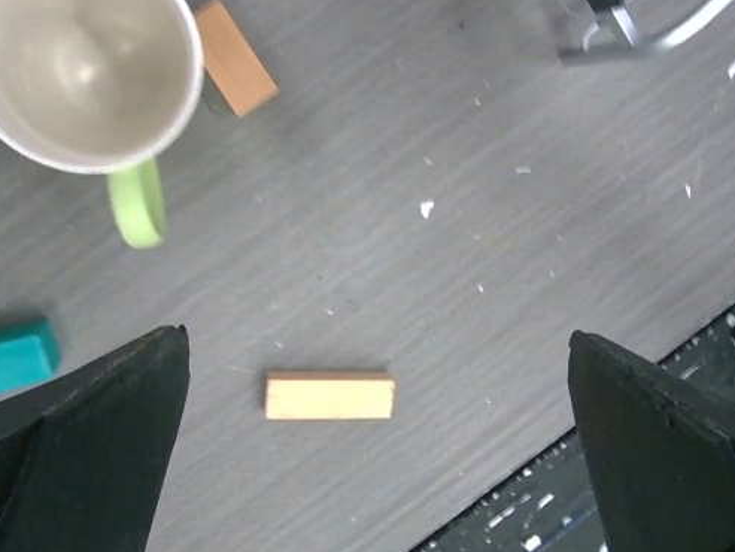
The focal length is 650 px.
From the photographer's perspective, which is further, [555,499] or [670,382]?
[555,499]

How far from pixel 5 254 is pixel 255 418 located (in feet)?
0.526

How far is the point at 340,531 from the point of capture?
418 mm

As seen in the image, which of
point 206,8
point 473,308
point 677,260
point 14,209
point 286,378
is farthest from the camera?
point 677,260

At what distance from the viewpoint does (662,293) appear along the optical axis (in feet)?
1.431

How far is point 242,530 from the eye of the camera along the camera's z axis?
1.313 feet

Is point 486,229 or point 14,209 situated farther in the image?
point 486,229

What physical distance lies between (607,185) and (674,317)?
113 millimetres

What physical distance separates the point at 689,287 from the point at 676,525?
0.392m

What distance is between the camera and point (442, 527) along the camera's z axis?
1.449ft

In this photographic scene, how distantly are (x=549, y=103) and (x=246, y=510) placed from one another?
307 millimetres

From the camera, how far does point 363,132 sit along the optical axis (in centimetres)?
35.8

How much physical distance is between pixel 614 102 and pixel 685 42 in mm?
60

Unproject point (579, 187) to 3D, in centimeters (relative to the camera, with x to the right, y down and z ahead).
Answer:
(13.3, -5.6, 40.0)

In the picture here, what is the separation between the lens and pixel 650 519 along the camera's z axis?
102mm

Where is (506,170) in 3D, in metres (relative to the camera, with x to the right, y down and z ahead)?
(0.084, -0.063, 0.385)

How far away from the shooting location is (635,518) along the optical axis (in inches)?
4.28

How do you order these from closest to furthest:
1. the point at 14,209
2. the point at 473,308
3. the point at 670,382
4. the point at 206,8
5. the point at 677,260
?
the point at 670,382 → the point at 206,8 → the point at 14,209 → the point at 473,308 → the point at 677,260

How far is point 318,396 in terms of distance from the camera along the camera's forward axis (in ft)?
1.229

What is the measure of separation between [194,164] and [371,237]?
0.348 ft

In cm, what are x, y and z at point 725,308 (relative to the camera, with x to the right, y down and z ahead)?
(25.7, 2.3, 45.3)

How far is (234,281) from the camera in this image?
361mm

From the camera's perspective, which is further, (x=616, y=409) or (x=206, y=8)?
(x=206, y=8)
